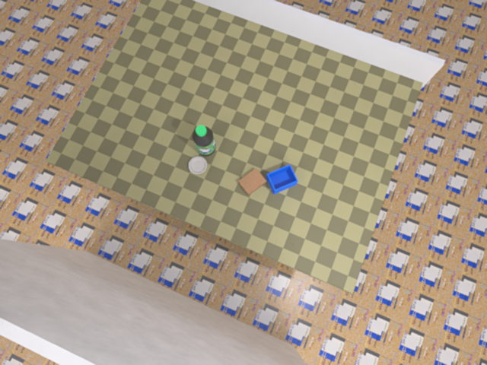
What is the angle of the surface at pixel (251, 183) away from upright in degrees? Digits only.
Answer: 90
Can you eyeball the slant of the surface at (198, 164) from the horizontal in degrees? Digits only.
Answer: 2
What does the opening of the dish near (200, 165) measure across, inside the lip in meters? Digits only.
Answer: 0.05
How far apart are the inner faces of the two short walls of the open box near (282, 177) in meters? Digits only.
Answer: 0.07
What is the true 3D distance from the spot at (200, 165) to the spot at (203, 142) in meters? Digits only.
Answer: 0.11
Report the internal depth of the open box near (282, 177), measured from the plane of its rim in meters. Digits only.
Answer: 0.05
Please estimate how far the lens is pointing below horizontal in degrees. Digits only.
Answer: 75
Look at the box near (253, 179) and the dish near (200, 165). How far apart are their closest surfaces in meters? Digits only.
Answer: 0.11
